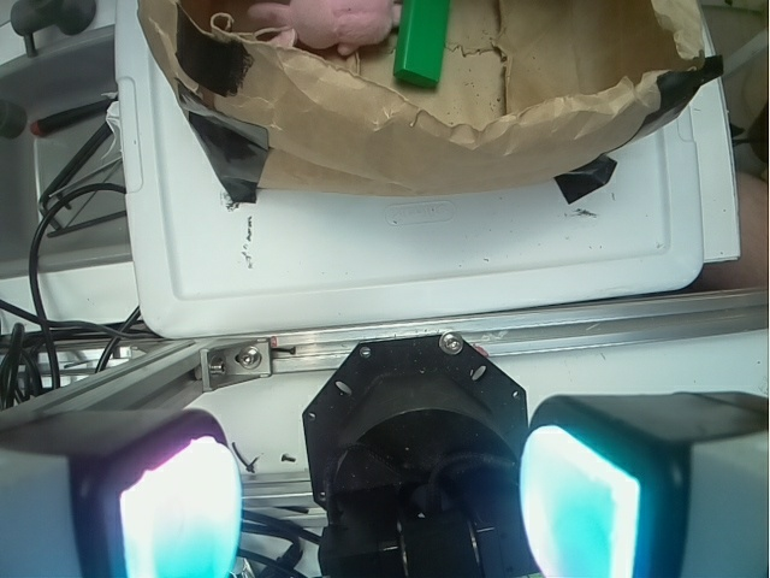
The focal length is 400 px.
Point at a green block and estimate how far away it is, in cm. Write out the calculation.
Position in the image: (424, 41)
Opposite edges: (398, 39), (446, 45)
Size in the image = √((446 - 398)² + (45 - 39)²) = 48 px
True size ≈ 3.1 cm
Distance from the camera = focal length · true size / size in the image = 400 · 3.1 / 48 = 25.8 cm
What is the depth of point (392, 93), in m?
0.14
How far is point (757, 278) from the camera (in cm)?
25.9
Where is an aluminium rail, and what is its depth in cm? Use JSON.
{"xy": [602, 323], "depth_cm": 26.1}
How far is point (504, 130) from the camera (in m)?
0.14
